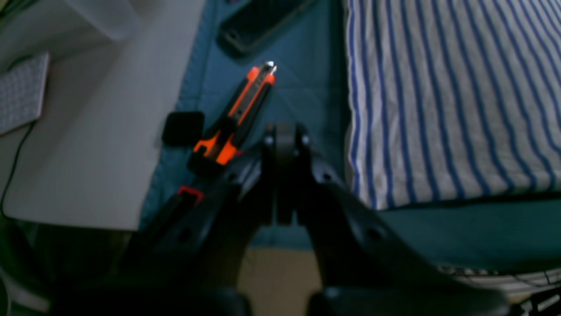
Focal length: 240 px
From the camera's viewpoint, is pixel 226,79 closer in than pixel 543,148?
No
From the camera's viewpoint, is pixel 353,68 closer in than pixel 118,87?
Yes
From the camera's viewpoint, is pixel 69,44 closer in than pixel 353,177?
No
